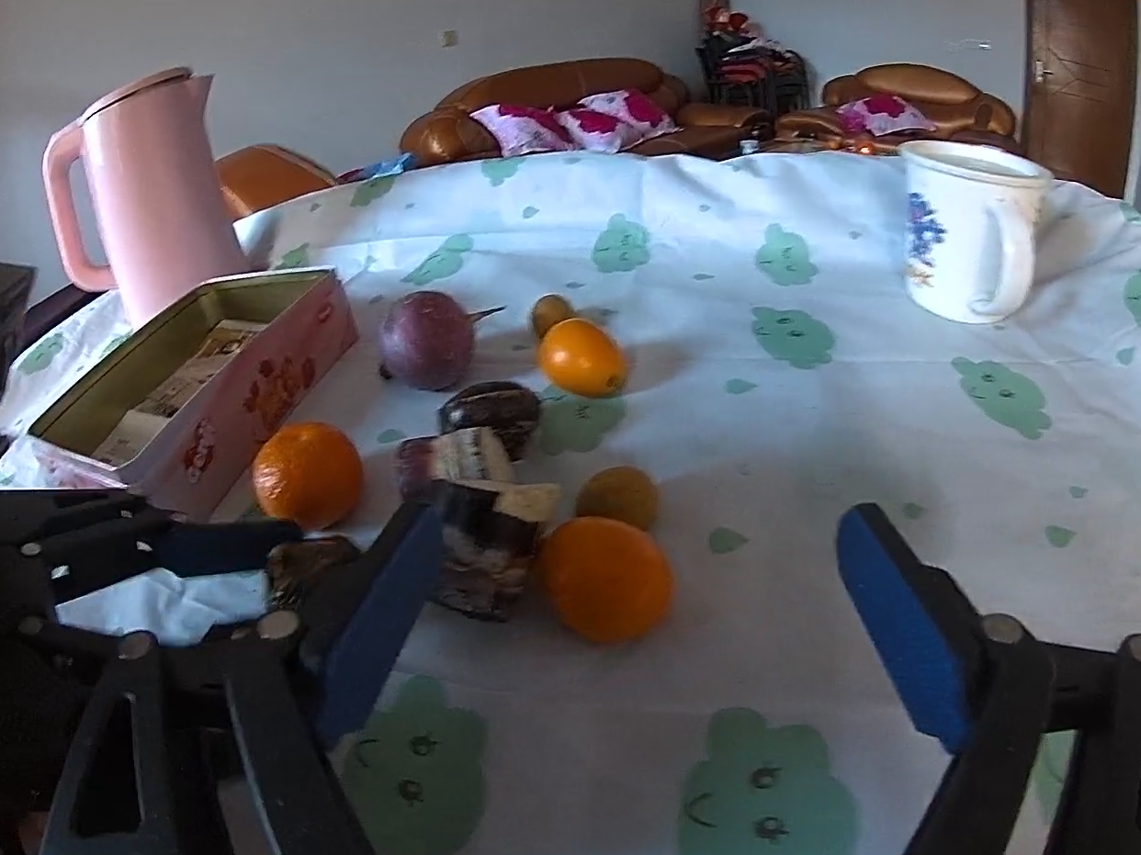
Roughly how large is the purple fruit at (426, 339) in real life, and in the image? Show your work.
Real size ≈ 4.8 cm
Edges: (426, 291), (426, 389)
Apparent size = 389 − 291 = 98 px
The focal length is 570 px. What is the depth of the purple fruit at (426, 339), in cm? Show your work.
Depth = focal length × real size / apparent size = 570 × 4.8 / 98 = 27.9 cm
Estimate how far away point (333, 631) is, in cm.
7.0
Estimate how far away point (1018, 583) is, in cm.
14.7
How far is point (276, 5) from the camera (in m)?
1.789
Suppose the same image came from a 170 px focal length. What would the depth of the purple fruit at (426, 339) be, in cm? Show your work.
Depth = focal length × real size / apparent size = 170 × 4.8 / 98 = 8.3 cm
